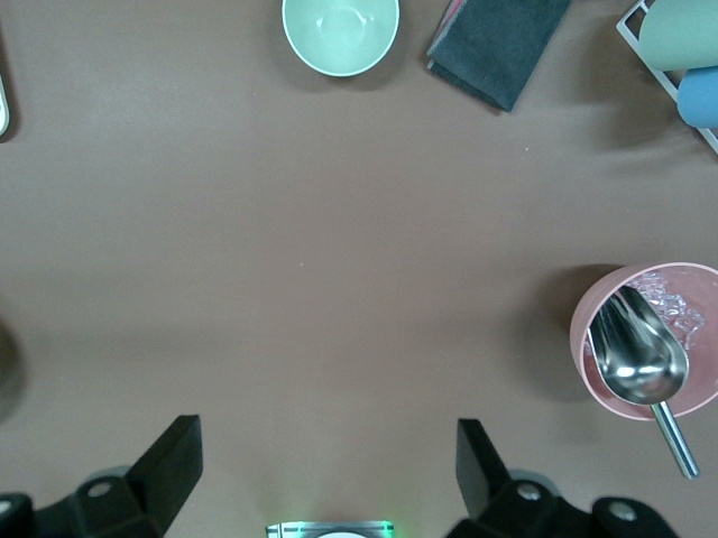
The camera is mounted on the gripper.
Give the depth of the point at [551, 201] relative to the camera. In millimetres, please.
Maybe 547 millimetres.
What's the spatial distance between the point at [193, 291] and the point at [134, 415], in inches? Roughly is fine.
~8 inches
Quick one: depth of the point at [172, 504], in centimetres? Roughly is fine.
Roughly 13 centimetres from the viewpoint.
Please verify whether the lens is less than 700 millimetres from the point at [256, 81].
yes
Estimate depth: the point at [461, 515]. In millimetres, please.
About 664 millimetres.
